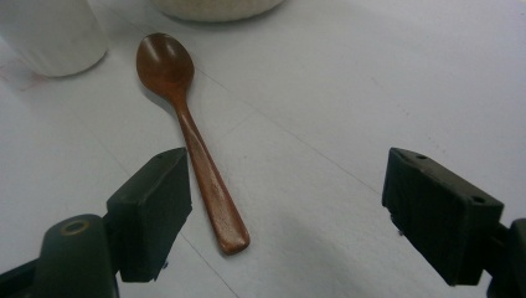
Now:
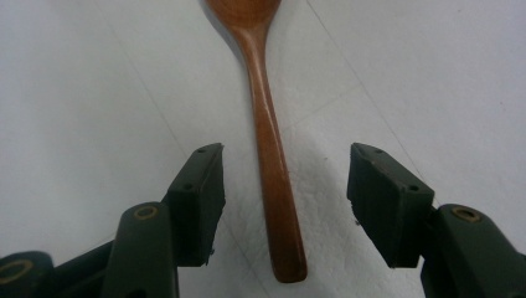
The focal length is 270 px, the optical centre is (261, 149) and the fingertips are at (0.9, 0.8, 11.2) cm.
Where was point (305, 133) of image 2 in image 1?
[226, 145]
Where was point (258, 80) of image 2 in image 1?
[185, 119]
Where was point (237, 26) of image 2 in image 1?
[165, 91]
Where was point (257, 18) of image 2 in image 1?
[178, 86]
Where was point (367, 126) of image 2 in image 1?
[269, 132]
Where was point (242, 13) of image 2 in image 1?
[168, 85]
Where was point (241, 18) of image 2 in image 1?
[168, 87]
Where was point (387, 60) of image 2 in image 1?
[270, 95]
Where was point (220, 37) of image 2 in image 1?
[156, 105]
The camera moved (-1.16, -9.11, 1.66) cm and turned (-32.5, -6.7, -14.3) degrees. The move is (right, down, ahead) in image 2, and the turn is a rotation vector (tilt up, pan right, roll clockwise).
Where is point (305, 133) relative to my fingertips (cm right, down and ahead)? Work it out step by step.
Match in image 1: (226, 145)
Lens distortion: small
Corrected for the turn = (226, 145) rotated by (32.5, 6.7, 14.3) degrees = (279, -33)
Disparity in y = -33 − 133 = -166 px
Pixels from centre = -33 − 149 = -182 px
Depth = (focal length × move down − pixels from centre × move ahead) / disparity = (270 × (-9.11) − (-182) × 1.66) / (-166) = (-2459.7 − (-302.12)) / (-166) = -2157.58 / (-166) = 13.0 cm
Right of the camera = (x − centre x) × depth / focal length = (305 − 261) × 13.0 / 270 = 2.1 cm
Down from the camera = (y − centre y) × depth / focal length = (133 − 149) × 13.0 / 270 = -0.8 cm
Offset = (right, down, depth) − fingertips = (2.1, -0.8, 13.0) − (0.9, 0.8, 11.2) = (1.2, -1.6, 1.8) cm
Between the fingers? no
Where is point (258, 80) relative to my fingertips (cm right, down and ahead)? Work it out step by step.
Match in image 1: (185, 119)
Lens distortion: small
Corrected for the turn = (185, 119) rotated by (32.5, 6.7, 14.3) degrees = (237, -84)
Disparity in y = -84 − 80 = -164 px
Pixels from centre = -84 − 149 = -233 px
Depth = (focal length × move down − pixels from centre × move ahead) / disparity = (270 × (-9.11) − (-233) × 1.66) / (-164) = (-2459.7 − (-386.78)) / (-164) = -2072.92 / (-164) = 12.6 cm
Right of the camera = (x − centre x) × depth / focal length = (258 − 261) × 12.6 / 270 = -0.1 cm
Down from the camera = (y − centre y) × depth / focal length = (80 − 149) × 12.6 / 270 = -3.2 cm
Offset = (right, down, depth) − fingertips = (-0.1, -3.2, 12.6) − (0.9, 0.8, 11.2) = (-1.0, -4.0, 1.4) cm
Between the fingers? no
